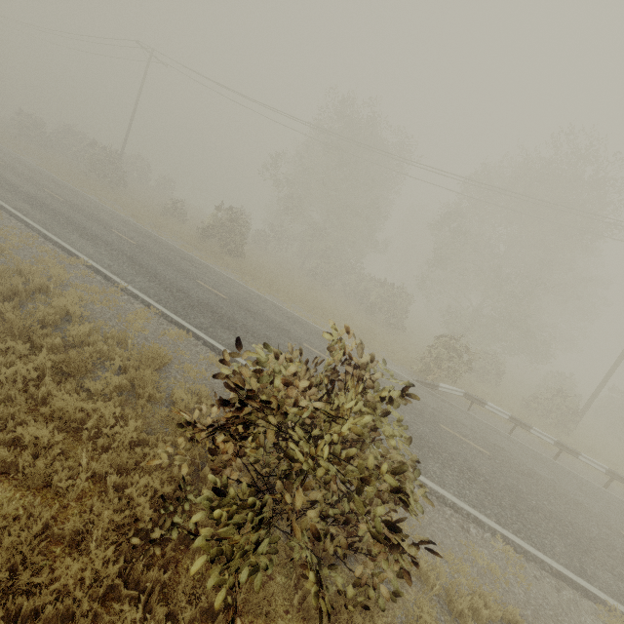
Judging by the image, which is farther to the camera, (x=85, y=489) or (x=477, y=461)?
(x=477, y=461)

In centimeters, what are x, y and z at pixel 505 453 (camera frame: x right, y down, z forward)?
(701, 514, 1130)

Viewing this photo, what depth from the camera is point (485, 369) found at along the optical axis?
66.4 ft

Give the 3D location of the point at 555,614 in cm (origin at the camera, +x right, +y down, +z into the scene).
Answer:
(468, 582, 600)

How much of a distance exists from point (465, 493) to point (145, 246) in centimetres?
1664

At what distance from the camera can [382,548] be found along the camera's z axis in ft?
11.0

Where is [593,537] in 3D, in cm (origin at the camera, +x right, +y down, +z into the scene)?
(778, 625, 863)

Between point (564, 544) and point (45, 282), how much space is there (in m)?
15.1

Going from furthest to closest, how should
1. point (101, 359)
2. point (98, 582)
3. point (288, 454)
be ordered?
point (101, 359) → point (98, 582) → point (288, 454)

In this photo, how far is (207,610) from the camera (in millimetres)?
3887

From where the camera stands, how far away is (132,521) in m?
4.33

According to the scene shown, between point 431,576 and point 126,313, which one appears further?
point 126,313

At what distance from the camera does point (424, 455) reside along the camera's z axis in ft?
29.1

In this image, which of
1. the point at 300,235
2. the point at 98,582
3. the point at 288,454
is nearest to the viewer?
the point at 288,454

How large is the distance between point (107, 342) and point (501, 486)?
11.4 m

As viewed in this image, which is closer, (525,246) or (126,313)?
(126,313)

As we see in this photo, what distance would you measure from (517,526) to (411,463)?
647cm

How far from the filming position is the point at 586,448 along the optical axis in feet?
54.3

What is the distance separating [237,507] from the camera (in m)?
3.09

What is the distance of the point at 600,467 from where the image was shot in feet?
42.5

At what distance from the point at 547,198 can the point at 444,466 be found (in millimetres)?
22969

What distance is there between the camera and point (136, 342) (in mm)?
8266

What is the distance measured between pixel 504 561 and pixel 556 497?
4743mm
